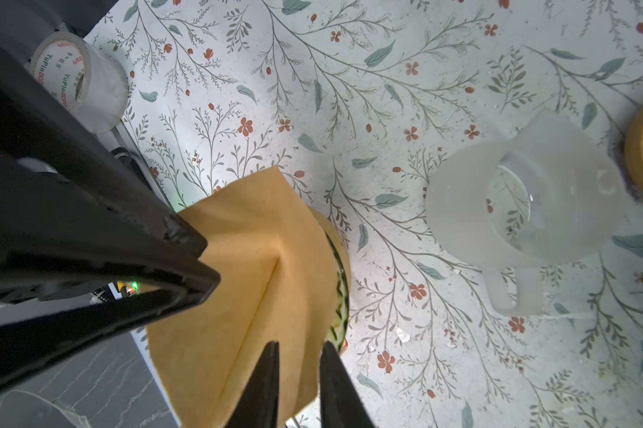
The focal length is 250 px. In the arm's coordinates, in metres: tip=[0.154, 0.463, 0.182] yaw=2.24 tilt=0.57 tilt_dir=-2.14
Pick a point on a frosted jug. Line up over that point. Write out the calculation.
Frosted jug: pixel (541, 184)
Where the gripper would land: (302, 343)
Error right in the picture ≈ 0.193 m
Error up in the picture ≈ 0.084 m
Picture right, in the arm's axes = (cos(yaw), sin(yaw)) = (cos(2.24), sin(2.24)) = (-0.620, 0.784)
Picture up, in the arm's axes = (-sin(yaw), cos(yaw)) = (-0.784, -0.620)
Move = error right · picture right + error up · picture up = 0.193 · (-0.620, 0.784) + 0.084 · (-0.784, -0.620) = (-0.186, 0.099) m
Target = tip + move = (0.154, 0.463) + (-0.186, 0.099) = (-0.032, 0.562) m
Length of the move = √((-0.186)² + 0.099²) = 0.211 m
Lined up before the move (within 0.02 m)? 0.211 ≥ 0.02, so no
